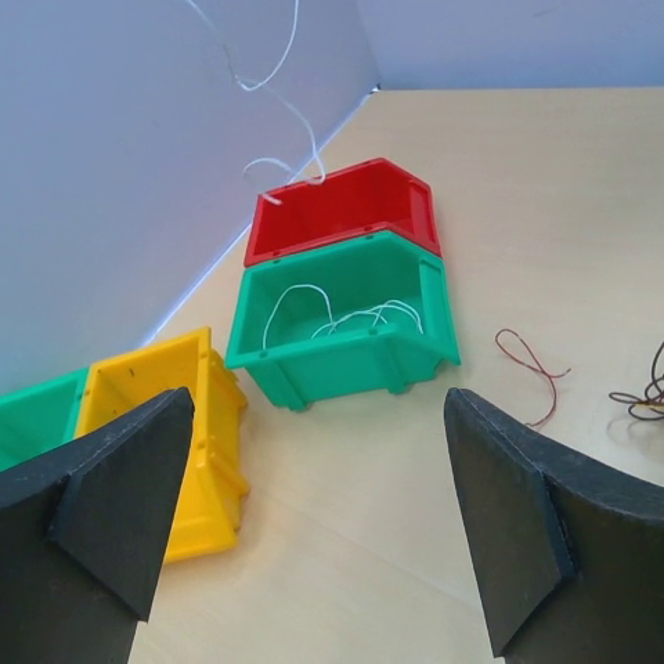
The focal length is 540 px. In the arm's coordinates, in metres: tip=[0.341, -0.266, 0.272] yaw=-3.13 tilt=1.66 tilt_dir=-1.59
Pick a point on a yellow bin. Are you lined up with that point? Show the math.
Yellow bin: at (123, 381)
Where the gripper would land if lowered straight down: (475, 647)
Offset right in the image ≈ -0.267 m
Offset up in the image ≈ 0.224 m
Image right, in the arm's axes = (cos(yaw), sin(yaw)) = (cos(-3.13), sin(-3.13)) = (-1.000, -0.012)
Image up, in the arm's axes = (-sin(yaw), cos(yaw)) = (0.012, -1.000)
Move = offset right × image right + offset up × image up = -0.267 × (-1.000, -0.012) + 0.224 × (0.012, -1.000) = (0.270, -0.221) m
Target = tip + move = (0.341, -0.266) + (0.270, -0.221) = (0.611, -0.487) m
Distance to move = √(0.270² + (-0.221)²) = 0.349 m
Lined up (within 0.02 m)? 0.349 ≥ 0.02, so no
